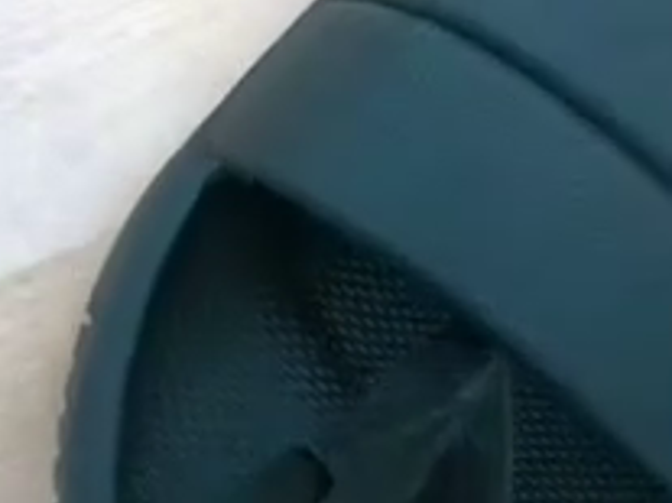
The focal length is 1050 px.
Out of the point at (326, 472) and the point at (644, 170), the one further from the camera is the point at (644, 170).
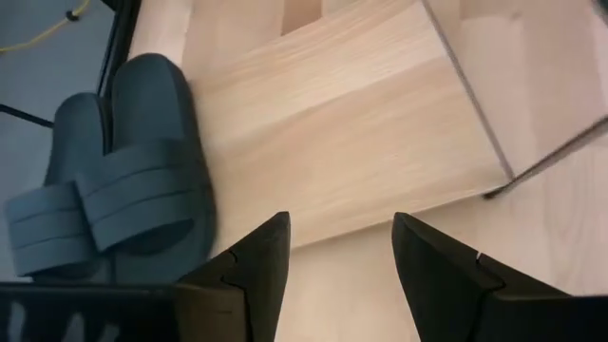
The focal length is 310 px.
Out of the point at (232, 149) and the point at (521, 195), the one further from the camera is the point at (232, 149).
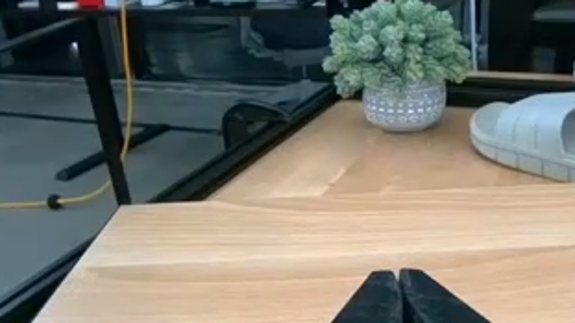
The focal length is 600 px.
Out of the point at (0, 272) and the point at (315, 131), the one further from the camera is the point at (0, 272).
